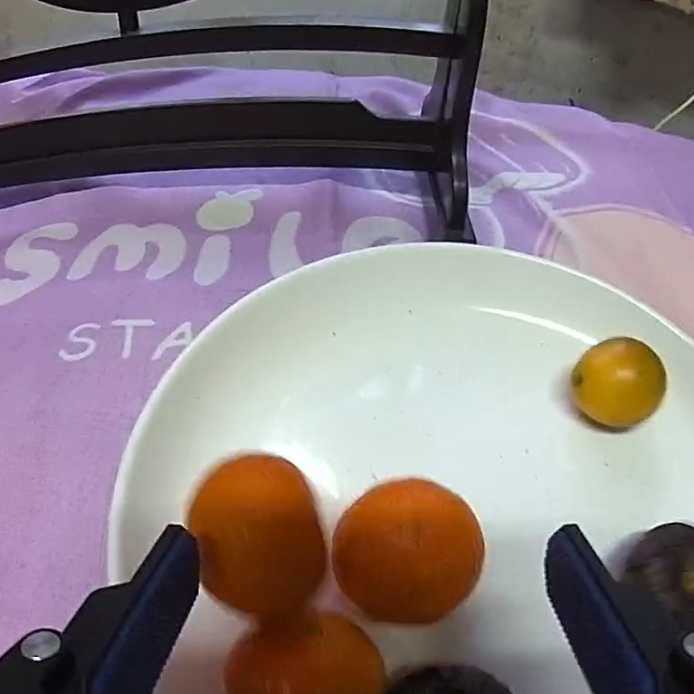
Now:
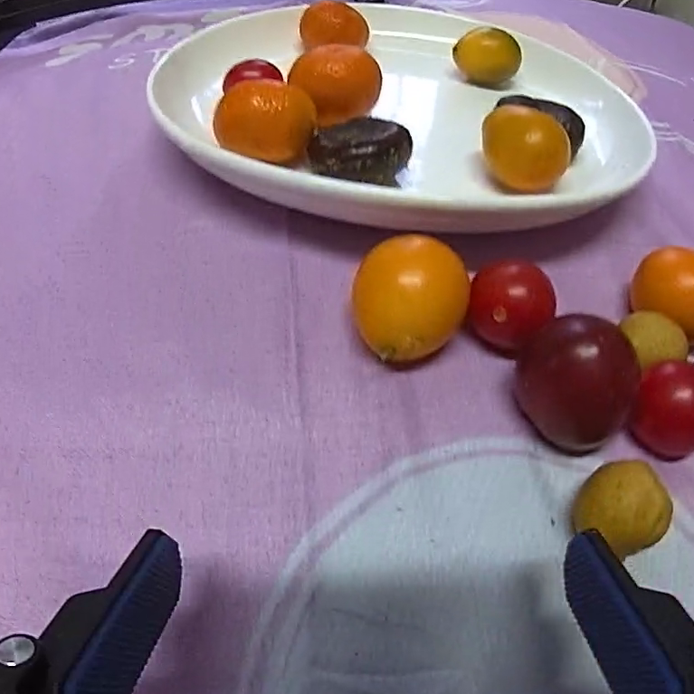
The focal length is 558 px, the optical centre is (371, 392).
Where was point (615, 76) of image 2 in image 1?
out of view
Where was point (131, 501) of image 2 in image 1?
out of view
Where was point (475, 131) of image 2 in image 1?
hidden
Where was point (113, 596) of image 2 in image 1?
on the gripper
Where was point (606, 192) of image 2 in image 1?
out of view
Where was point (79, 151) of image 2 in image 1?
[37, 582]
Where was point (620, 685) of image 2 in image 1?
on the gripper
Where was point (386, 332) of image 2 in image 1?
out of view
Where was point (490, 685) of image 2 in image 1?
out of view
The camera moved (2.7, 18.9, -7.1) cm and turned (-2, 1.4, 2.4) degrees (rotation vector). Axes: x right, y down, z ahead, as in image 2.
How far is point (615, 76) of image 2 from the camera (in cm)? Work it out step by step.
Match in image 1: out of view, so can't triangulate
Estimated depth ≈ 32.7 cm
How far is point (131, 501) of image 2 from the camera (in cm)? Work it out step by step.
Match in image 1: out of view, so can't triangulate
Estimated depth ≈ 14.1 cm
